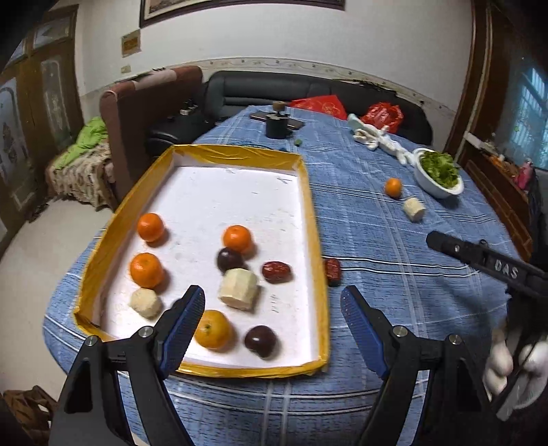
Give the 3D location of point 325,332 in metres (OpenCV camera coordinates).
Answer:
(0.039, 0.076, 0.142)

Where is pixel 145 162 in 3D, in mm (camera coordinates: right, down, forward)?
(-865, -461, 1183)

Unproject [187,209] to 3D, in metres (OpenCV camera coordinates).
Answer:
(-0.118, -0.030, 0.273)

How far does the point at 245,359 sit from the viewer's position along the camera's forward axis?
0.15 m

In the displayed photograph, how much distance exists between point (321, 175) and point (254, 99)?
1.30m

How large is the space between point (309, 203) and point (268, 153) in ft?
0.45

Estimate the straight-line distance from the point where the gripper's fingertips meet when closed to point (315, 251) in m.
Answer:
0.09

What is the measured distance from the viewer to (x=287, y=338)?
0.17m

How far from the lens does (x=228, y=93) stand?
1323 millimetres

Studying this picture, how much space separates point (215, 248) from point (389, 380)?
21.6cm

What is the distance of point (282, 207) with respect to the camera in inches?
11.65

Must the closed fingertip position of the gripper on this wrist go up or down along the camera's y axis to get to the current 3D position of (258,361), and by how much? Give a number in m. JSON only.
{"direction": "down", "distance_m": 0.076}

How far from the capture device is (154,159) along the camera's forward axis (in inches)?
46.68

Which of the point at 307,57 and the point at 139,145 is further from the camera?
the point at 307,57

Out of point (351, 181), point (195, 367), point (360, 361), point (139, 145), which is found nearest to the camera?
point (195, 367)

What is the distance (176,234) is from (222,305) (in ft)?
0.36

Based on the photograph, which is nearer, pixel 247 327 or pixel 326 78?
pixel 247 327

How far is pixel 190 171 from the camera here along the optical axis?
33.4 centimetres

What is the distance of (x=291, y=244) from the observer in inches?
9.89

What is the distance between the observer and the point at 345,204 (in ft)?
1.05

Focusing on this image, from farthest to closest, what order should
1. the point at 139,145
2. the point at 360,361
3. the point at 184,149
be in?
the point at 139,145
the point at 184,149
the point at 360,361

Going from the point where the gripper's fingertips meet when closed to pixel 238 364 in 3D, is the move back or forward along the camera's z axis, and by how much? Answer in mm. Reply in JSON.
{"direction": "forward", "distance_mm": 21}

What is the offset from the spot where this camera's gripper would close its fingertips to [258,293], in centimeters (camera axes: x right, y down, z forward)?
(-1.4, 2.7, 7.1)

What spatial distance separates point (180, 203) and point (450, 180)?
56.1 centimetres

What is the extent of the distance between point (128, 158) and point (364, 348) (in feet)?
4.69

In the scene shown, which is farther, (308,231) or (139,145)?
(139,145)

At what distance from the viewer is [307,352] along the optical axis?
0.16 meters
